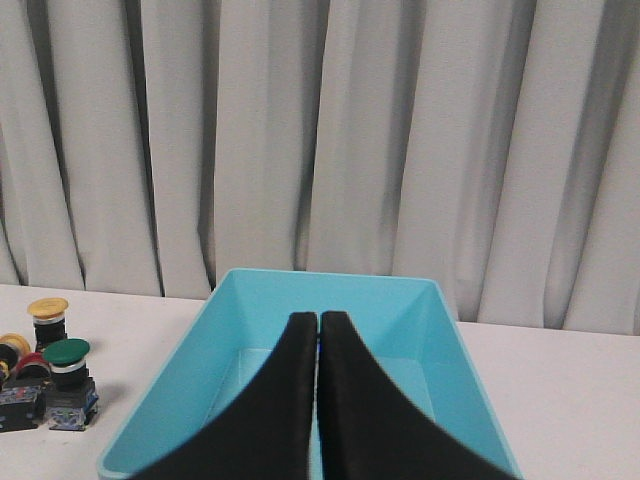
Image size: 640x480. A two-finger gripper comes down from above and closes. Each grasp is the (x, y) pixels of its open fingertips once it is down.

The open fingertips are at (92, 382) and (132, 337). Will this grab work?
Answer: No

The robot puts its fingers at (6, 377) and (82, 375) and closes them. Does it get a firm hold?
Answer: No

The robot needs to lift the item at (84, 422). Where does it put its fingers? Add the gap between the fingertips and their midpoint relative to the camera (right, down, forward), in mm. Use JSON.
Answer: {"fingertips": [[37, 377], [101, 380]], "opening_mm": 57, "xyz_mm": [-221, 134, 443]}

